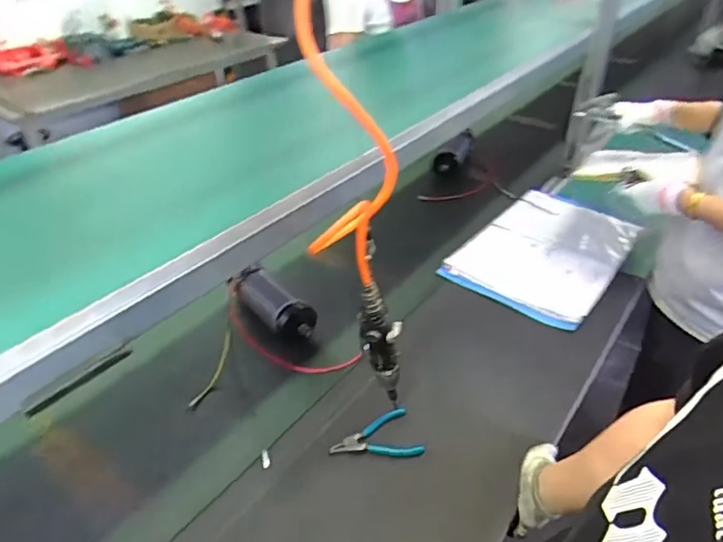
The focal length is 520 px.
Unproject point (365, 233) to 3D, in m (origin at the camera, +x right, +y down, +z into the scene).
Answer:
(0.004, -0.046, 0.636)

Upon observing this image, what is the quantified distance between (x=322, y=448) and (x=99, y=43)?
215.1cm

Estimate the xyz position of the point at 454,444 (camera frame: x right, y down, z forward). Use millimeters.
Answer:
(144, 270, 802)

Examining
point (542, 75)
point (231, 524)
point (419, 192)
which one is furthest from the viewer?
point (419, 192)

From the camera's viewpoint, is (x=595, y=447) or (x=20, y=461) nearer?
(x=595, y=447)

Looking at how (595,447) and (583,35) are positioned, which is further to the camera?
(583,35)

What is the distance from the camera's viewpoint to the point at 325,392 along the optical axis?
2.890 feet

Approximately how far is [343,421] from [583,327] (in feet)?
1.556

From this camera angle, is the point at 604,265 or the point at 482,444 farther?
the point at 604,265

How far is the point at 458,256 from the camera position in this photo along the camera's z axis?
3.617 ft

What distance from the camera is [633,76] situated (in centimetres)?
172.3

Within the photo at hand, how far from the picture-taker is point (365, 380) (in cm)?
87.9

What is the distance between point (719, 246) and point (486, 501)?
1.874ft

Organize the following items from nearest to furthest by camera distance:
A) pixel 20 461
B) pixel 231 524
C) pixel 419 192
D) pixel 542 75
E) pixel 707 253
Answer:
pixel 231 524 < pixel 20 461 < pixel 707 253 < pixel 542 75 < pixel 419 192

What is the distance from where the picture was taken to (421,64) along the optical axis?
997mm

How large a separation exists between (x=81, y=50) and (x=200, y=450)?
7.322 feet

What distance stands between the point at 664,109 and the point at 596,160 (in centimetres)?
15.9

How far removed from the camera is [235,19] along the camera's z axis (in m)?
2.422

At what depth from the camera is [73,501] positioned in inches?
28.86

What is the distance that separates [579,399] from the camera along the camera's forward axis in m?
0.889

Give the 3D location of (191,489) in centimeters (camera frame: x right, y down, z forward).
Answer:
(-25.4, 32.8, 77.4)

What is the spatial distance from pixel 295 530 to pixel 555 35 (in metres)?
1.039

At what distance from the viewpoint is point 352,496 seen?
738 millimetres
